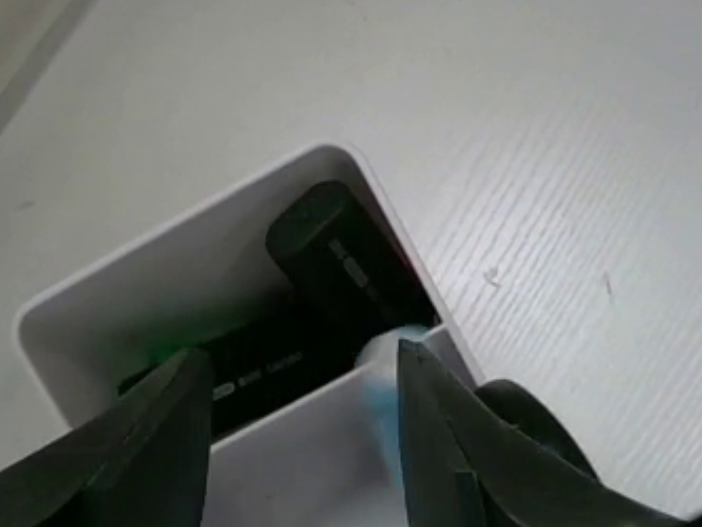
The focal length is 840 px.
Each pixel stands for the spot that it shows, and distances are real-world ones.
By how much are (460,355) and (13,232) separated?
0.249 meters

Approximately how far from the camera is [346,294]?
204mm

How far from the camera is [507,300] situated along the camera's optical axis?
310mm

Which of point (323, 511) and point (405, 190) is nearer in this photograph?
point (323, 511)

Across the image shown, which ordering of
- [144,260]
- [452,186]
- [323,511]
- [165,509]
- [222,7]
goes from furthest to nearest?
[222,7] → [452,186] → [323,511] → [144,260] → [165,509]

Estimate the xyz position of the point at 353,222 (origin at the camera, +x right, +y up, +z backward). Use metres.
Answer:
(0.000, 0.010, -0.195)

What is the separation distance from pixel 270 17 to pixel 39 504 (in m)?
0.317

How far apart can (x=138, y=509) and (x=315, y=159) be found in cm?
11.4

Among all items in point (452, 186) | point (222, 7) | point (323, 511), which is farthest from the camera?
point (222, 7)

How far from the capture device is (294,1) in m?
0.367

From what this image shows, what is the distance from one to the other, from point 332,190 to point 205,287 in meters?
0.047

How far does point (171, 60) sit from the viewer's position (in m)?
0.374

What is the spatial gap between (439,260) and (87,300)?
0.153 metres

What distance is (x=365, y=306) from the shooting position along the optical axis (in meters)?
0.207

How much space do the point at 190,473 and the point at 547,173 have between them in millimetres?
229

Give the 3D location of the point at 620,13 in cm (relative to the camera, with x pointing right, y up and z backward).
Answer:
(10.6, 9.9, -32.9)

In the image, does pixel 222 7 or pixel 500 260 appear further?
pixel 222 7

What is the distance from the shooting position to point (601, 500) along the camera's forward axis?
0.080 meters

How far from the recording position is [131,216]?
35.7 centimetres

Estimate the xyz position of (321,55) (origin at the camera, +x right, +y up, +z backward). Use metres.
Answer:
(-0.013, 0.089, -0.356)

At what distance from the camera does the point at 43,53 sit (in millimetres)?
394

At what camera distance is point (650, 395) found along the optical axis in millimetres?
289

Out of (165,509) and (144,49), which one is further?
(144,49)
